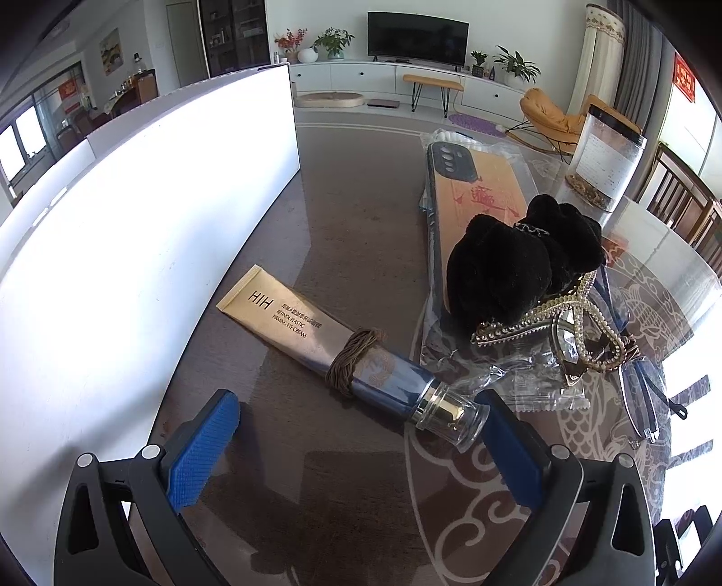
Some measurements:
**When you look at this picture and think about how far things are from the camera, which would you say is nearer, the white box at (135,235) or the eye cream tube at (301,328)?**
The nearer one is the white box.

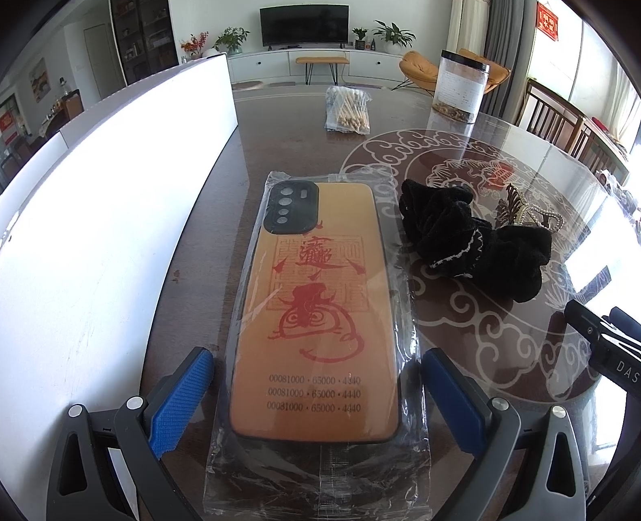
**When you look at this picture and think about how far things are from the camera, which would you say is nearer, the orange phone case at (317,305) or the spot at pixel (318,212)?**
The nearer one is the orange phone case at (317,305).

